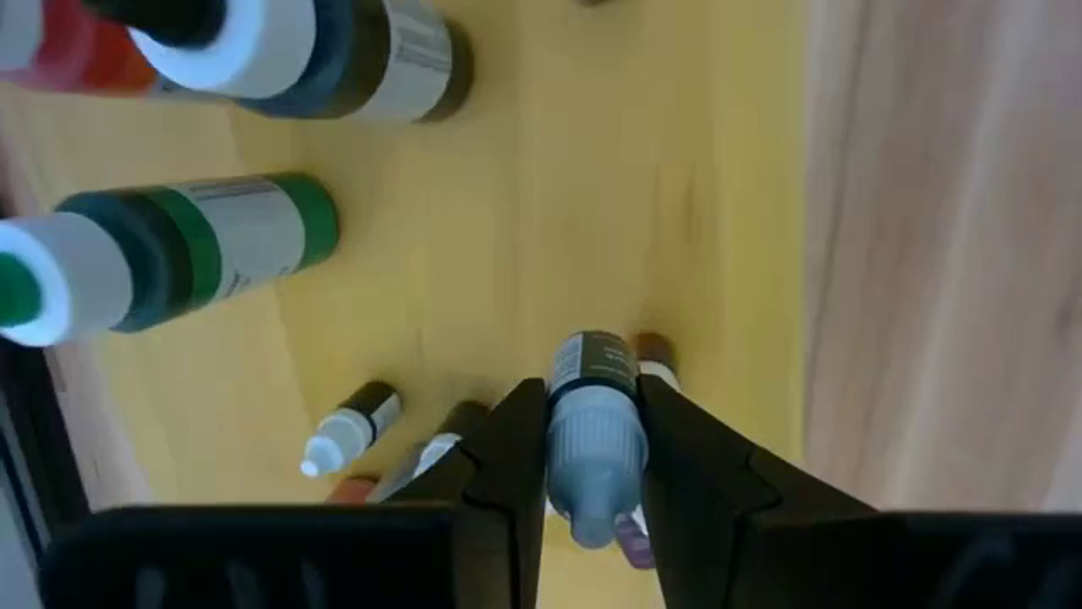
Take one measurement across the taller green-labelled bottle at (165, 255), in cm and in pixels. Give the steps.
Real span: about 3.3 cm
Edge pixels: (154, 187), (175, 317)
Apparent span = sqrt((175 - 154)^2 + (317 - 187)^2) = 132 px
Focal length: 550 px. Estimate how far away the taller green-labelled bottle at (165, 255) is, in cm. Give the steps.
Distance from the camera = focal length * real span / apparent span = 550 * 3.3 / 132 = 13.8 cm
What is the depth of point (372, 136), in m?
0.186
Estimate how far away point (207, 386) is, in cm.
23.4
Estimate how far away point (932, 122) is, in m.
0.152
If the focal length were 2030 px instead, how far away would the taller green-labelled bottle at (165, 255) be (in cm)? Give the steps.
Distance from the camera = focal length * real span / apparent span = 2030 * 3.3 / 132 = 50.8 cm
